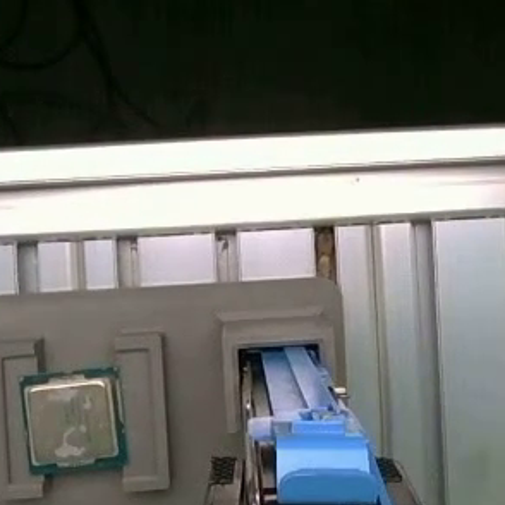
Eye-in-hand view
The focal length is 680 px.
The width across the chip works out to 37 mm.
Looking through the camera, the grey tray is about 264 mm away.
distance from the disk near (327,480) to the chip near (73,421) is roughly 155 mm
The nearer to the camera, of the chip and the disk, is the disk.
